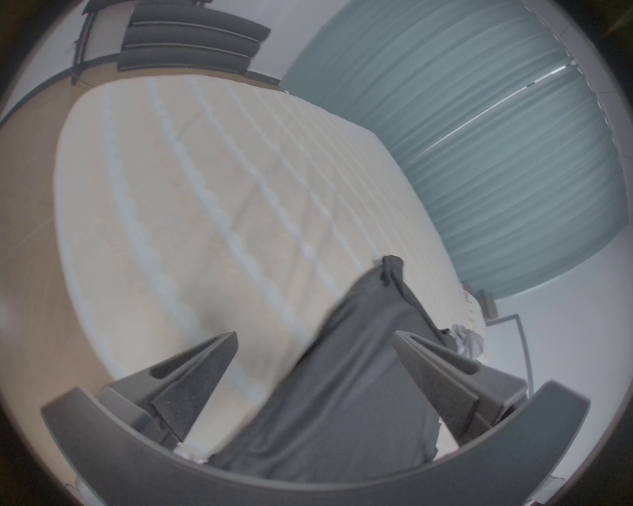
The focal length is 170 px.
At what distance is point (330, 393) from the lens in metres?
0.160

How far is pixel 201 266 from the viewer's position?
137 mm

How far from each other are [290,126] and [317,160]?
0.362 ft

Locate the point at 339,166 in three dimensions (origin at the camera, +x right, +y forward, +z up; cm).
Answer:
(5.6, 38.9, 21.2)

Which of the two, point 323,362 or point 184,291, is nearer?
point 184,291

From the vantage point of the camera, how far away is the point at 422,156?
3.867 feet

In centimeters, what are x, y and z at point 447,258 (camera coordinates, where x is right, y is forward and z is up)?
(91.6, 102.1, -3.6)

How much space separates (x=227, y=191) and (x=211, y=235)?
0.060 meters

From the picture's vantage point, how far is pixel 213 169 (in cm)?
17.5

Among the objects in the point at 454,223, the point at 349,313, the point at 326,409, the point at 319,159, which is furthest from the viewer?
the point at 454,223

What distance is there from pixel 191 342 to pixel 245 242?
0.355 feet

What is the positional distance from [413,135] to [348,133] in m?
0.978

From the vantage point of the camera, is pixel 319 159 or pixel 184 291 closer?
pixel 184 291

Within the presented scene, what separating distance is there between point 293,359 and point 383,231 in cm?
35.2

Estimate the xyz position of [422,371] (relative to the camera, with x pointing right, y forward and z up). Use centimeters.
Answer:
(4.9, 6.2, -5.5)

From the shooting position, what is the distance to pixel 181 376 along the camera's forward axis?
0.044 m

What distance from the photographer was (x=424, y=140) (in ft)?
3.619

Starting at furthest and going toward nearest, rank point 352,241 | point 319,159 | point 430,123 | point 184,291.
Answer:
point 430,123, point 319,159, point 352,241, point 184,291

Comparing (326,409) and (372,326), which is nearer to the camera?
(326,409)

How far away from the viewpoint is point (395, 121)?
1.145 m

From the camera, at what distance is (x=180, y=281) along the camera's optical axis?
0.397ft

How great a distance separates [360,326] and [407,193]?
0.853 meters

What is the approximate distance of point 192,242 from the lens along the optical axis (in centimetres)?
13.7
